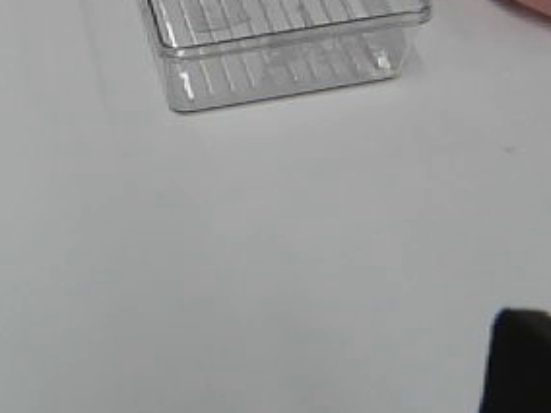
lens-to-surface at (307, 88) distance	48.6 cm.
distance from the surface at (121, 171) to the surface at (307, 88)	10.6 cm.
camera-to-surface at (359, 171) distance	46.0 cm.
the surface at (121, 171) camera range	44.7 cm.
